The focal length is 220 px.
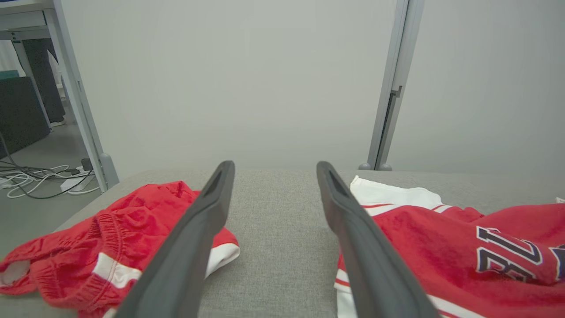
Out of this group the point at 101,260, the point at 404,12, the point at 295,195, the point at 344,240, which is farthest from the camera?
the point at 404,12

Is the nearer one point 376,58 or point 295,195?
point 295,195

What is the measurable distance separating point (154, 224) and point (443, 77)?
2.558ft

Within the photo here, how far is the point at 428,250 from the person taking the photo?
8.41 inches

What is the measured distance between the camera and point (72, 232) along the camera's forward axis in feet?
0.83

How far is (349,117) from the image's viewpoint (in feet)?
2.23

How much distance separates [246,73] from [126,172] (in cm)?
61.7

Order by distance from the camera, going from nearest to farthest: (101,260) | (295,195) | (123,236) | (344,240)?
(344,240)
(101,260)
(123,236)
(295,195)

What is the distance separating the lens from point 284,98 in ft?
2.20

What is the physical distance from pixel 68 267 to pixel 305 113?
2.005 ft

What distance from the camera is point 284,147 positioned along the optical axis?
739mm

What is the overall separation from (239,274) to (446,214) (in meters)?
0.27

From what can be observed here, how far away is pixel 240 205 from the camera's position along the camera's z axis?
0.33 meters

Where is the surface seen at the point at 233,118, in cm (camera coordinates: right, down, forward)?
(-15.7, -11.4, 70.9)

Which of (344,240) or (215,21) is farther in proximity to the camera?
(215,21)

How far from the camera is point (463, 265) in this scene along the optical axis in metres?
0.20

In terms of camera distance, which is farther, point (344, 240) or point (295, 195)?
point (295, 195)

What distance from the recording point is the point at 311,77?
640mm

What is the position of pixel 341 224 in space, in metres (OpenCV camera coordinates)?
(0.021, 0.024, 0.074)

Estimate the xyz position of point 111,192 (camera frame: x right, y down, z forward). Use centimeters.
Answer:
(-32.0, 7.5, 39.8)

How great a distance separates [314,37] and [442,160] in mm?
584

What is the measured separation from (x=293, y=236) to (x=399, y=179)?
0.26 meters

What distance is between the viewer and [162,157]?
0.79 meters
